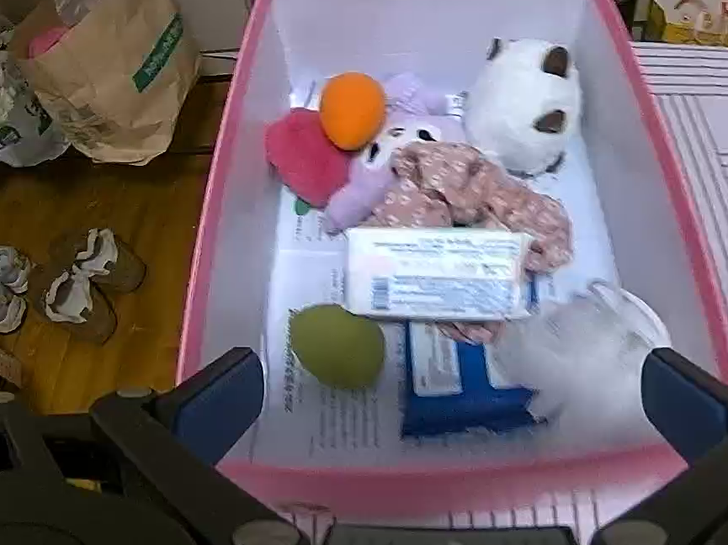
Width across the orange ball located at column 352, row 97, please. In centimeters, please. 3.7
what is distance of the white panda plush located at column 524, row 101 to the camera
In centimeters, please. 35.7
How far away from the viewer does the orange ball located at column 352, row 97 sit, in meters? 0.352
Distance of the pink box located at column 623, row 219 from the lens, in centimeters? 34.0
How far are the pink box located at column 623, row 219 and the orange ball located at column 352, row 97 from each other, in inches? 6.6
